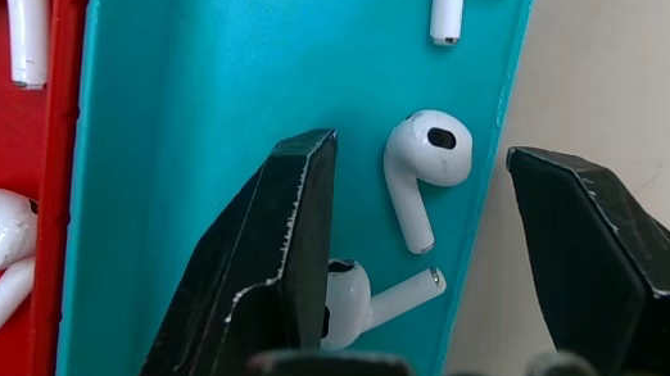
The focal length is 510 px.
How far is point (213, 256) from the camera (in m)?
0.066
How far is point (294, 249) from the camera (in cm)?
6.4
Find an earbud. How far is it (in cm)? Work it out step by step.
Position in the image: (428, 149)
Edges: (398, 218), (449, 116)
Size in pixels = sqrt((449 - 398)^2 + (218 - 116)^2) = 114 px
Actual size ≈ 2.4 cm
Depth = focal length * actual size / size in pixels = 510 * 2.4 / 114 = 10.7 cm
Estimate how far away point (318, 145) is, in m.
0.092
